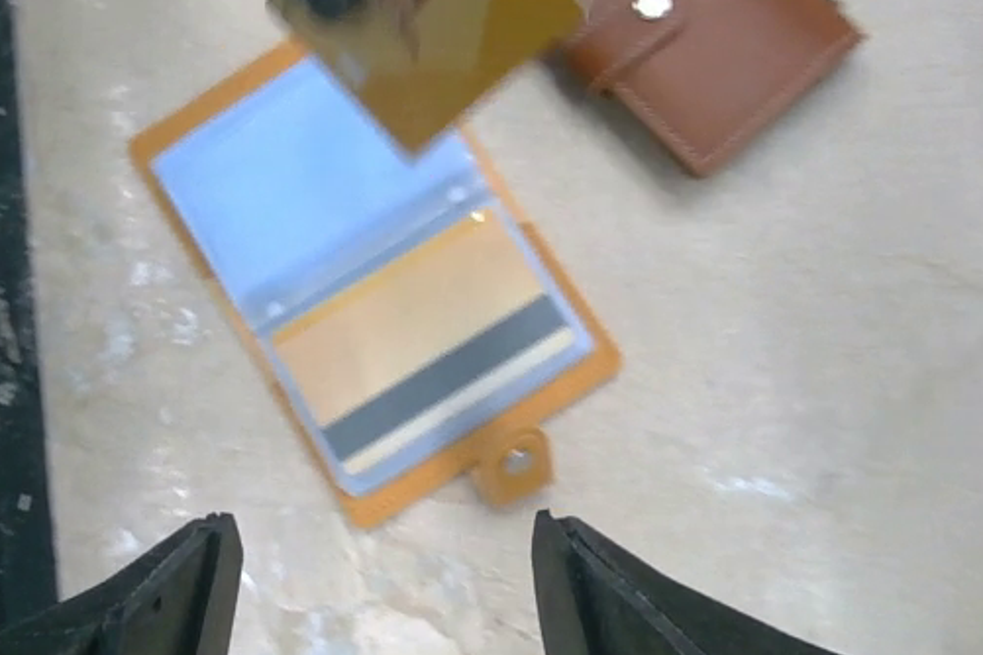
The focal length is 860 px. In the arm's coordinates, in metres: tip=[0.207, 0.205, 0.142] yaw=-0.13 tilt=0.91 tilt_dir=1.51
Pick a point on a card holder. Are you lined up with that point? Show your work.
Card holder: at (414, 322)
Spot straight below the gripper: (420, 521)
Gap right in the picture ≈ 0.000 m
Gap up in the picture ≈ 0.064 m
Picture right, in the arm's axes = (cos(yaw), sin(yaw)) = (cos(-0.13), sin(-0.13)) = (0.992, -0.130)
Picture up, in the arm's axes = (-sin(yaw), cos(yaw)) = (0.130, 0.992)
Move = gap right × picture right + gap up × picture up = 0.000 × (0.992, -0.130) + 0.064 × (0.130, 0.992) = (0.008, 0.063) m
Goal = tip + move = (0.207, 0.205) + (0.008, 0.063) = (0.215, 0.268) m
Length of the move = √(0.008² + 0.063²) = 0.064 m
Lined up (within 0.02 m)? 0.064 ≥ 0.02, so no
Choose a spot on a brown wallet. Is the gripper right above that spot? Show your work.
Brown wallet: at (715, 36)
Spot straight below the gripper: (420, 521)
Gap right in the picture ≈ 0.098 m
Gap up in the picture ≈ 0.153 m
Picture right, in the arm's axes = (cos(yaw), sin(yaw)) = (cos(-0.13), sin(-0.13)) = (0.992, -0.130)
Picture up, in the arm's axes = (-sin(yaw), cos(yaw)) = (0.130, 0.992)
Move = gap right × picture right + gap up × picture up = 0.098 × (0.992, -0.130) + 0.153 × (0.130, 0.992) = (0.117, 0.139) m
Goal = tip + move = (0.207, 0.205) + (0.117, 0.139) = (0.324, 0.344) m
Length of the move = √(0.117² + 0.139²) = 0.182 m
Lined up (within 0.02 m)? 0.182 ≥ 0.02, so no
